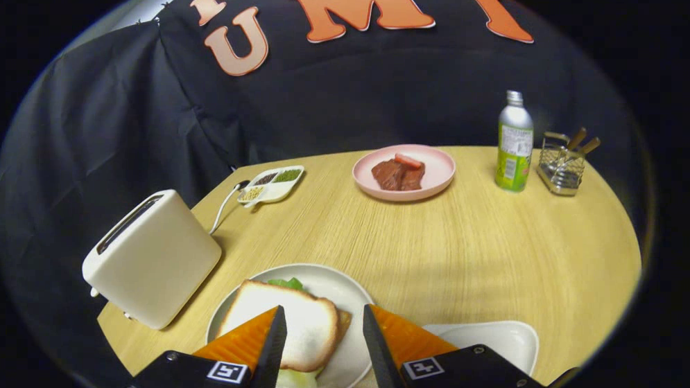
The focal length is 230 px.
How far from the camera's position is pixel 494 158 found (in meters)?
0.41

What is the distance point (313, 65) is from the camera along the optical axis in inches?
22.56

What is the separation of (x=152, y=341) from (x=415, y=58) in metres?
0.87

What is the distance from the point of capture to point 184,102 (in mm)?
802

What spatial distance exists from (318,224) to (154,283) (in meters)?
0.29

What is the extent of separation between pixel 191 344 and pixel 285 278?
0.19 metres

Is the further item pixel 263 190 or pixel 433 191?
pixel 263 190

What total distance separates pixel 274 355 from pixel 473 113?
25.56 inches

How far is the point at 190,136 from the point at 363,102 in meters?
0.80

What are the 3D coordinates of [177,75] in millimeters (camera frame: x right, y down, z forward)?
(-777, -712, 733)

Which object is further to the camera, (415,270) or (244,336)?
(415,270)

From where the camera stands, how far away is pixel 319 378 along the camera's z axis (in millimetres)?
147

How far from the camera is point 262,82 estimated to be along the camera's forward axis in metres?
0.69

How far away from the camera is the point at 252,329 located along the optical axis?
3.71 inches

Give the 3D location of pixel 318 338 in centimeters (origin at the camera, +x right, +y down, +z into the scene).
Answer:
(-2.1, 14.8, 16.4)

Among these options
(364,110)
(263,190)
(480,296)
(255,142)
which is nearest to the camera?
(480,296)

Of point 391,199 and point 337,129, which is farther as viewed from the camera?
point 337,129

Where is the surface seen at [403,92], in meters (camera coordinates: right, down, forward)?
(0.159, -0.312, 0.538)

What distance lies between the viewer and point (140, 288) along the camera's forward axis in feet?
0.60

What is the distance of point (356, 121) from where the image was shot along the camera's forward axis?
66.0 centimetres

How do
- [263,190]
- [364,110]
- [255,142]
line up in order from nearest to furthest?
[263,190] → [364,110] → [255,142]

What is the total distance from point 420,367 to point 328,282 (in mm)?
203

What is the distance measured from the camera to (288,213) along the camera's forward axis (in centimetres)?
43.1
